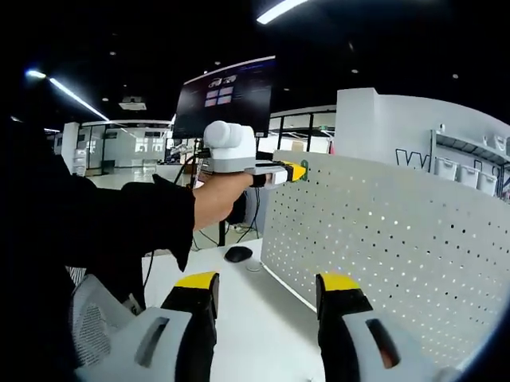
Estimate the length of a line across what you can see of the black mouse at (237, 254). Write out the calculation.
Actual span ≈ 9.3 cm
Edge pixels: (225, 254), (252, 254)
Apparent span = 252 - 225 = 27 px
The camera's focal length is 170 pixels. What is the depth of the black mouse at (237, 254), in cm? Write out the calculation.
Depth = focal length * actual span / apparent span = 170 * 9.3 / 27 = 58.6 cm
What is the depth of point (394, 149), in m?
2.024
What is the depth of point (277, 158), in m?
0.447
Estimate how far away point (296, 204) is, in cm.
39.6
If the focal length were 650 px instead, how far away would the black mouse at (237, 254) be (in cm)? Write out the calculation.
Depth = focal length * actual span / apparent span = 650 * 9.3 / 27 = 223.9 cm
